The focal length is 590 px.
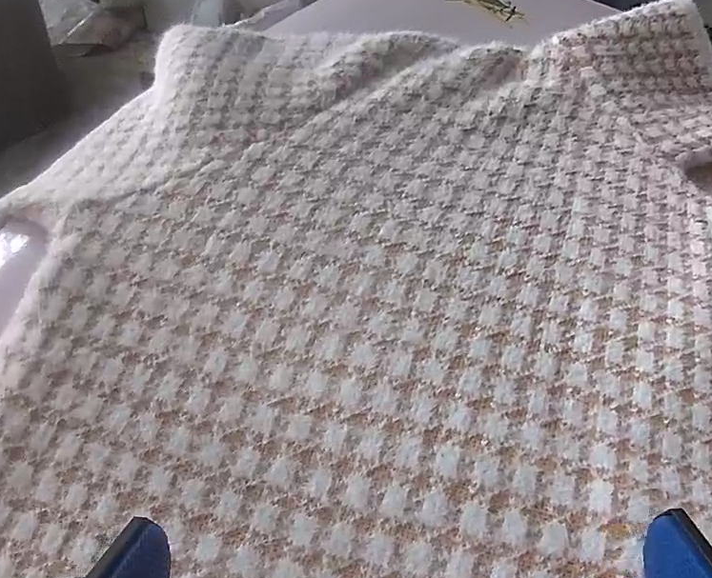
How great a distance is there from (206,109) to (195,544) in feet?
0.581

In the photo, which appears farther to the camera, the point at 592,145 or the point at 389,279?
the point at 592,145

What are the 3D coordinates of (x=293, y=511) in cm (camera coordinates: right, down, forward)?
(-1.7, 5.8, 14.5)

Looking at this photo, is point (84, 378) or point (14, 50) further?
point (14, 50)

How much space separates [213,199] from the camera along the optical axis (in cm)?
20.9

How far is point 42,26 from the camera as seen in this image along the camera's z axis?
101.5 centimetres

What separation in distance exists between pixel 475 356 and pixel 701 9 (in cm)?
162.1

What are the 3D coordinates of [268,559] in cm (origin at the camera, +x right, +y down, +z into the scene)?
(-2.3, 6.8, 13.6)

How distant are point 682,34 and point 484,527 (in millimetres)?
309

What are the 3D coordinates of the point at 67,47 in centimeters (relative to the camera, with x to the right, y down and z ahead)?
(-84.2, -72.2, 146.3)

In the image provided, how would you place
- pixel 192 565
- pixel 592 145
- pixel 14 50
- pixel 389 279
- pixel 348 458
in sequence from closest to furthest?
pixel 192 565 → pixel 348 458 → pixel 389 279 → pixel 592 145 → pixel 14 50

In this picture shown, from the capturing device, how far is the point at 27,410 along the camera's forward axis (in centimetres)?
15.1

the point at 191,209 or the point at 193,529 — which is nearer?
the point at 193,529

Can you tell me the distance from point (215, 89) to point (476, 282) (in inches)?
5.78

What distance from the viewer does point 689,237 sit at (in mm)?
204

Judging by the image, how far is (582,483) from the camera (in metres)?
0.143

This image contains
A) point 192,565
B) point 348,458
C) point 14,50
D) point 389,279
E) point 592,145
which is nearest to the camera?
point 192,565

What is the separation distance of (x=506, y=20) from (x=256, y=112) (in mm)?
231

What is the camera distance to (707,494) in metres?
0.133

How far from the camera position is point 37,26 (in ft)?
3.309

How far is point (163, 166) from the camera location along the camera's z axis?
0.725 ft

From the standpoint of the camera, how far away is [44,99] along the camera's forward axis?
1134mm

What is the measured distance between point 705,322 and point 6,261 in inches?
10.64
